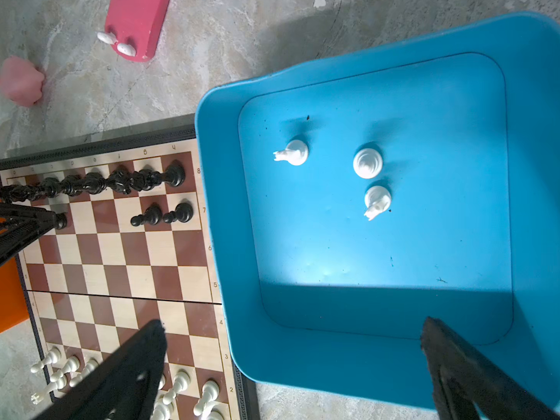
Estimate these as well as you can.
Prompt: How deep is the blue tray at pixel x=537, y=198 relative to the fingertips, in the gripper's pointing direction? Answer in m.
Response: 0.054

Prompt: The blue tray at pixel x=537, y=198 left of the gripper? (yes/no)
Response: No

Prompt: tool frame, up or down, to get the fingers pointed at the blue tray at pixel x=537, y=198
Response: up

